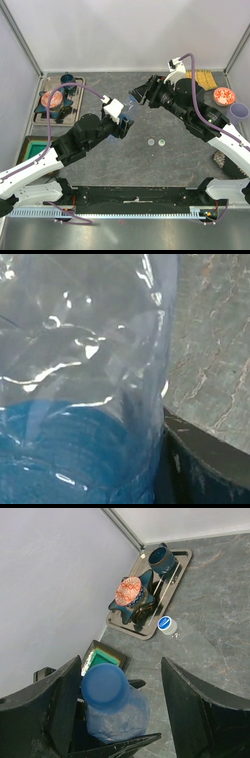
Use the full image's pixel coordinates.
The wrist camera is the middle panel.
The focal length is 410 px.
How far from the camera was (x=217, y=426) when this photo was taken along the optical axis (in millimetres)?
467

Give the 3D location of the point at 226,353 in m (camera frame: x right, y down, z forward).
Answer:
(0.117, -0.032, 0.508)

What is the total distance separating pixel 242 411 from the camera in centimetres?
47.8

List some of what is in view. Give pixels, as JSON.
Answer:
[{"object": "blue-labelled bottle", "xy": [45, 334]}]

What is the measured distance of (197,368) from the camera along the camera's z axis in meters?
0.495

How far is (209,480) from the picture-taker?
0.243 ft

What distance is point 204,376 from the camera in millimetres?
491

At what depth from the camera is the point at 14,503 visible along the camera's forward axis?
0.197ft

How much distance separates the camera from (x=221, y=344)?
20.17 inches

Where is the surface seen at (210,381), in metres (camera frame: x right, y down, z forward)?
(0.094, 0.001, 0.489)

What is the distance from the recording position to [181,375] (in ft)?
1.602

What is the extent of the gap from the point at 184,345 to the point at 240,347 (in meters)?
0.065
